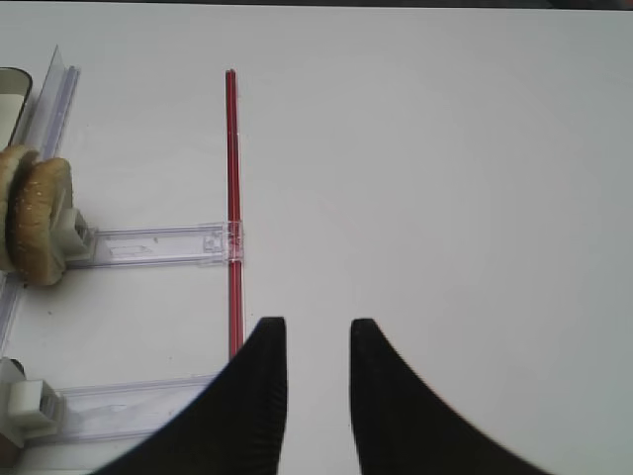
* **the thin red strip located at (234,209) horizontal offset from tool tip:** Left by 0.07 meters
* **fingertip distance (the sesame-seeded bun tops located at (37,217)):** 0.27 meters
